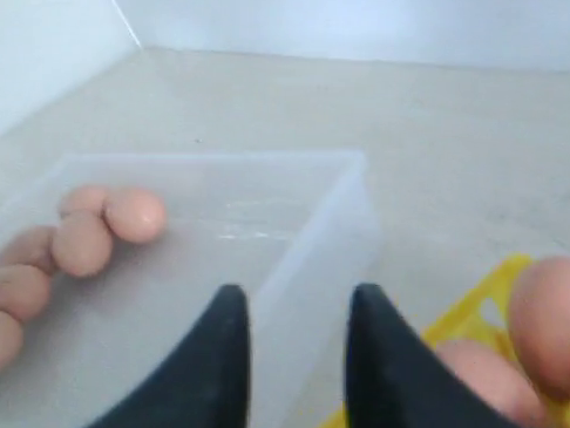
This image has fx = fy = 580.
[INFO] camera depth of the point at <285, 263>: 10.9in.
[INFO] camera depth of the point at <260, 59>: 27.9in.
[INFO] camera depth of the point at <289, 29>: 25.0in.
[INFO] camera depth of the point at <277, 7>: 24.6in.
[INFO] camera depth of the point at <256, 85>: 25.4in.
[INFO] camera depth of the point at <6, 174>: 29.2in.
